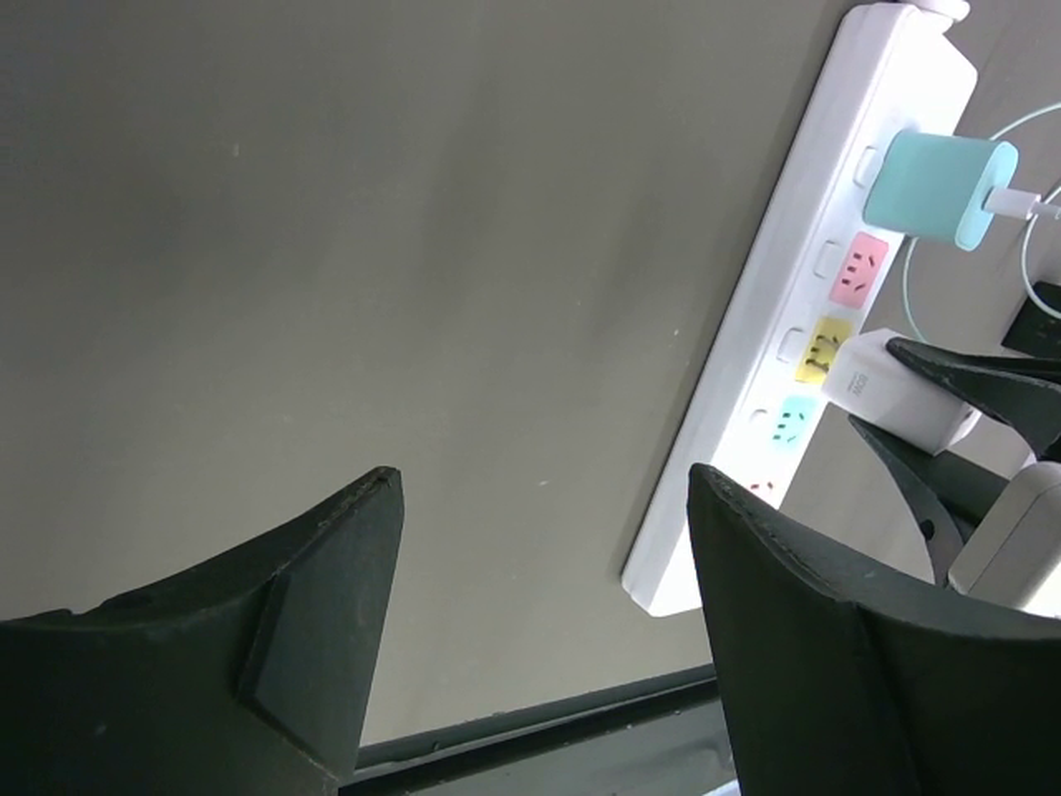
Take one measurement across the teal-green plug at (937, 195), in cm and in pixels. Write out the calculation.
Physical size ≈ 4.1 cm
Edge pixels: (927, 238), (953, 137)
Size in the image = √((953 - 927)² + (238 - 137)²) = 104 px
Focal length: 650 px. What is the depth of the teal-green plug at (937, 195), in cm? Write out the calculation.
Distance = focal length · physical size / size in the image = 650 · 4.1 / 104 = 25.6 cm
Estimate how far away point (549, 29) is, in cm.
20.6
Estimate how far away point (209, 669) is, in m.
0.066
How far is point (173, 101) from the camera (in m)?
0.159
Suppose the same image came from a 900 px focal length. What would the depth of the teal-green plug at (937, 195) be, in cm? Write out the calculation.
Distance = focal length · physical size / size in the image = 900 · 4.1 / 104 = 35.5 cm
